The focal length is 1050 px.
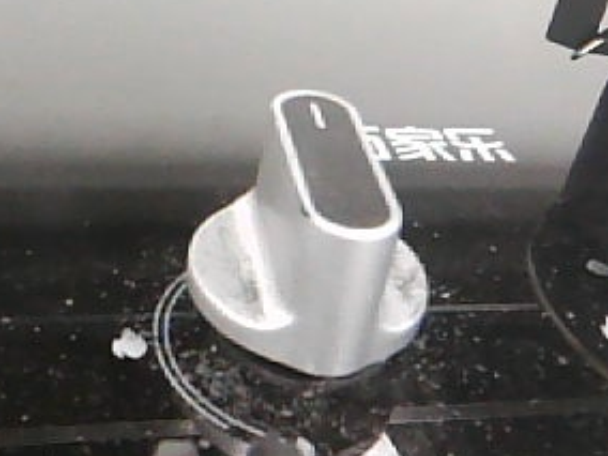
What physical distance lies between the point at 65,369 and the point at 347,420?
50 millimetres

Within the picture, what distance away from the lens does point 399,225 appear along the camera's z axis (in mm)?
165

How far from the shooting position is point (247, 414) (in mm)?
179

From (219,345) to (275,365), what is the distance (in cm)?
1.1

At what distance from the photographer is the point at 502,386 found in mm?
197

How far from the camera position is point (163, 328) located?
0.637ft

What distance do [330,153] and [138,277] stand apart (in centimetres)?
5.1

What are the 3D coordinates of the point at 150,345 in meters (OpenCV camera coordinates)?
(-0.028, 0.021, 0.190)

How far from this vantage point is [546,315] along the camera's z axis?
217 millimetres

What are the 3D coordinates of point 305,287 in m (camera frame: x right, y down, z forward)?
(0.000, 0.010, 0.169)

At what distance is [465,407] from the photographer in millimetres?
190

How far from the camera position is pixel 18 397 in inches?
6.85

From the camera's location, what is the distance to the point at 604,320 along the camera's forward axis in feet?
0.72

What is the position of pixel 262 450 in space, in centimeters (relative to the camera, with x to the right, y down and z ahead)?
(-0.4, 2.3, 10.8)

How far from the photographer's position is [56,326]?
0.19 meters
